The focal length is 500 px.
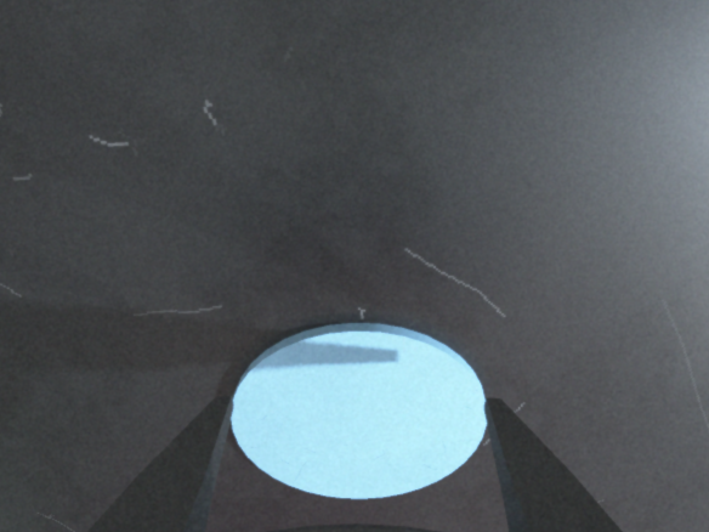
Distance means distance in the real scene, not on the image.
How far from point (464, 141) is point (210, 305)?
0.089 m

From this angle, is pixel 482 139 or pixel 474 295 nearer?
pixel 482 139

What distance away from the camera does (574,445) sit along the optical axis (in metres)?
0.191

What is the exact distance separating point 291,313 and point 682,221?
0.378ft

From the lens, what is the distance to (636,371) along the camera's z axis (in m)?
0.168

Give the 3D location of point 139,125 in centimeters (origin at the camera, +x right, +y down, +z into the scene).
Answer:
(-5.2, -3.4, 12.2)

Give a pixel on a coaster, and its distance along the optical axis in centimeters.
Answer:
(358,411), 17.4 centimeters

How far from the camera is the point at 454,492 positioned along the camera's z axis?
20.9 cm

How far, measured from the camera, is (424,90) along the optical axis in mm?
117

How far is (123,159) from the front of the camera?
12.7cm

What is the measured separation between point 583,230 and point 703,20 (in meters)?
0.055

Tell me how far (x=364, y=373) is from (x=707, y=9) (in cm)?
13.0

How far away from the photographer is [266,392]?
0.169 m

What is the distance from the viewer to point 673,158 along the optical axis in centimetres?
12.5

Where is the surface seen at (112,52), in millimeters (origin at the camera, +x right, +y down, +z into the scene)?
(-54, -48, 113)

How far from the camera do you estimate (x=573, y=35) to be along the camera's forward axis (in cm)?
11.0

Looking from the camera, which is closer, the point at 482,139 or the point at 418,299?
the point at 482,139

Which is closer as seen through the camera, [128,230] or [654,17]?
[654,17]
